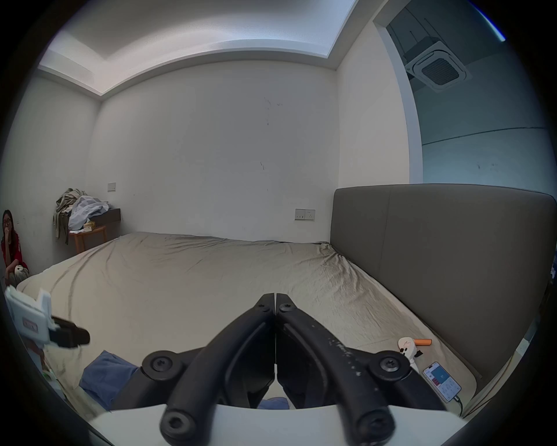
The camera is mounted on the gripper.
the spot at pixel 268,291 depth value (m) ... 0.67
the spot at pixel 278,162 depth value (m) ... 1.33
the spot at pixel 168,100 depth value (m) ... 1.12
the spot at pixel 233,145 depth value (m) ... 1.28
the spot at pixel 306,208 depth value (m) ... 1.40
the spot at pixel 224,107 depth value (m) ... 1.21
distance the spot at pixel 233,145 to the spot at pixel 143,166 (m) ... 0.99
